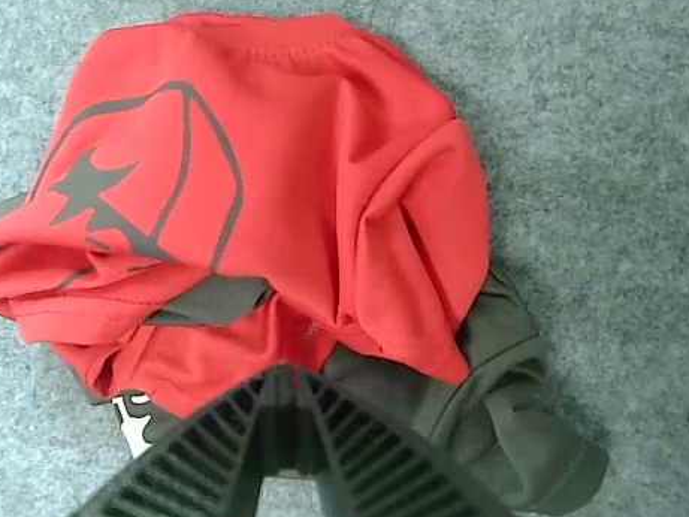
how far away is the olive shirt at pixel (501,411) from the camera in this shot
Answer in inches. 10.1 inches
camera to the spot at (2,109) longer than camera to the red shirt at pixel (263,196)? Yes
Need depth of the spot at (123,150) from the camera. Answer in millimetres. 228 millimetres
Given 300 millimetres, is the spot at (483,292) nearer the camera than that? Yes
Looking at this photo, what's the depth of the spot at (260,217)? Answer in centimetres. 21.7 centimetres
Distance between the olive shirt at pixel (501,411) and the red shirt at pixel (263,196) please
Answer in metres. 0.122 metres
